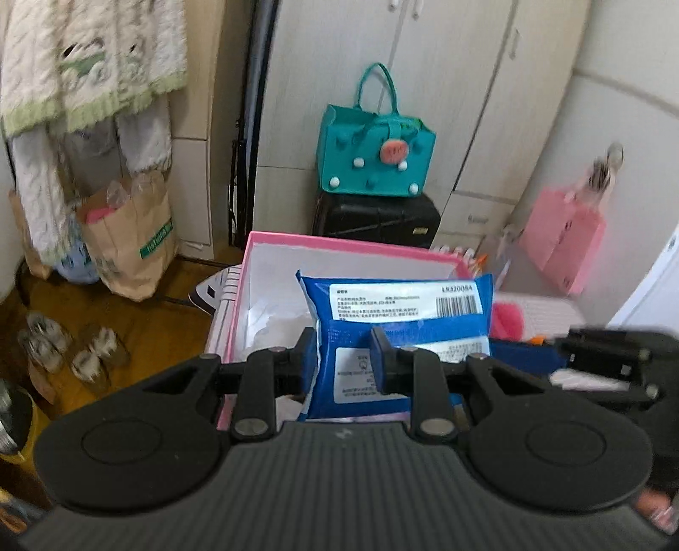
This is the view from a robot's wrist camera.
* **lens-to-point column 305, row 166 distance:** 96.6 cm
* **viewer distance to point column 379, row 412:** 15.2 cm
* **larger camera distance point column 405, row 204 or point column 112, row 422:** point column 405, row 204
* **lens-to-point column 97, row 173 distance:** 92.4 cm
